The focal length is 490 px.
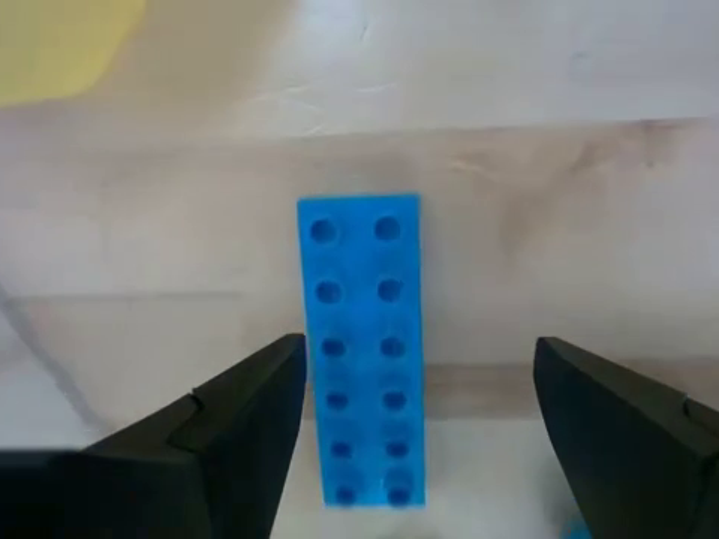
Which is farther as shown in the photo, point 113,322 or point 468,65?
point 113,322

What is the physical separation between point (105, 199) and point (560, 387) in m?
0.13

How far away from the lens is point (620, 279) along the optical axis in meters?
0.13

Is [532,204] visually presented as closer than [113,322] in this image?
Yes

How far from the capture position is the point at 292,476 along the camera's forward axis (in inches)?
6.50

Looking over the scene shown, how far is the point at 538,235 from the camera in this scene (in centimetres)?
13.4

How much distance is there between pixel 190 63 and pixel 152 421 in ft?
0.33

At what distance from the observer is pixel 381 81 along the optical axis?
127mm

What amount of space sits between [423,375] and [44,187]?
0.12 metres

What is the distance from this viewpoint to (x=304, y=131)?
13.2cm

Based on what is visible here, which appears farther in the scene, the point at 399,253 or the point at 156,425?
the point at 399,253

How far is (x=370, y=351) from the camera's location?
13.4 cm

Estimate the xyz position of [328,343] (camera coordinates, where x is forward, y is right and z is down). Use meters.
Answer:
(0.134, -0.008, 0.020)

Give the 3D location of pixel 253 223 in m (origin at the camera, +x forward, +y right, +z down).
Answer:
(0.141, -0.030, -0.013)

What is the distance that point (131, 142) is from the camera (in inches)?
5.44

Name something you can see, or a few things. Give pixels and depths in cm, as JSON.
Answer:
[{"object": "flat blue brick", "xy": [360, 352], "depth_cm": 13.4}]

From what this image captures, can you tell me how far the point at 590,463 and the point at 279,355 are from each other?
0.06 m

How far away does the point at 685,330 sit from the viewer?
13.7 centimetres
